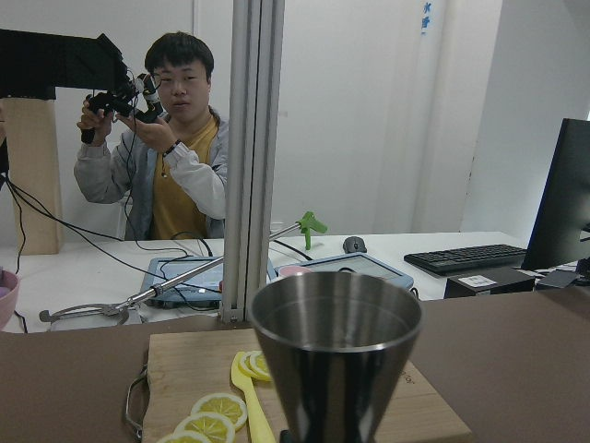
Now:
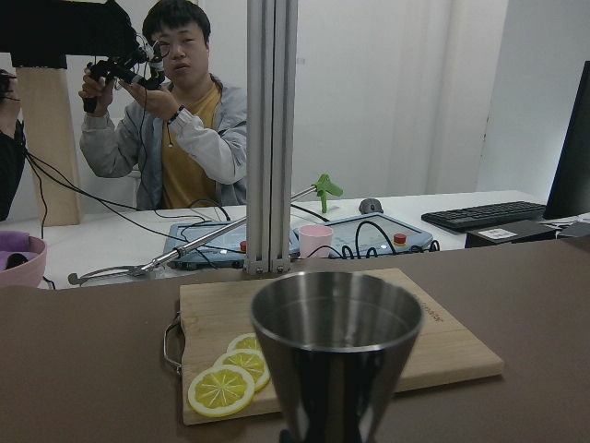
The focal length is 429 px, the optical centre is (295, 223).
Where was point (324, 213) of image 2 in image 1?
[307, 250]
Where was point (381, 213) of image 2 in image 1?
[363, 253]
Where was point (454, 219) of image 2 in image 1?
[437, 261]
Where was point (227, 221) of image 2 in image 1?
[209, 257]
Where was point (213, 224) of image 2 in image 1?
[194, 260]
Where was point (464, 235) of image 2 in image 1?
[444, 280]
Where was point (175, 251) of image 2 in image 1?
[152, 290]
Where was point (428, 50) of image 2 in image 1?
[417, 89]
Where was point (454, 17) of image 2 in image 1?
[443, 60]
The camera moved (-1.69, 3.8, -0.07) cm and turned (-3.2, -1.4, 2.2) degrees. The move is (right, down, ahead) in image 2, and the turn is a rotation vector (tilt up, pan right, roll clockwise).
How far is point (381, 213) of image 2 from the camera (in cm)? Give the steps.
Match in image 1: (363, 253)
Lens distortion: small
Corrected for the turn = (363, 253) rotated by (3.2, 1.4, -2.2) degrees = (374, 226)
Shift in y = 226 − 213 = 13 px
Pixels from centre = 226 − 223 = 3 px
Depth = (focal length × move down − pixels from centre × move ahead) ÷ shift = (429 × 3.8 − 3 × (-0.07)) ÷ 13 = (1630.2 − (-0.21)) ÷ 13 = 1630.41 ÷ 13 = 125.4 cm
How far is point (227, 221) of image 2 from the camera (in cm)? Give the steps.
Match in image 1: (209, 257)
Lens distortion: small
Corrected for the turn = (209, 257) rotated by (3.2, 1.4, -2.2) degrees = (221, 236)
Shift in y = 236 − 221 = 15 px
Pixels from centre = 236 − 223 = 13 px
Depth = (focal length × move down − pixels from centre × move ahead) ÷ shift = (429 × 3.8 − 13 × (-0.07)) ÷ 15 = (1630.2 − (-0.91)) ÷ 15 = 1631.11 ÷ 15 = 108.7 cm
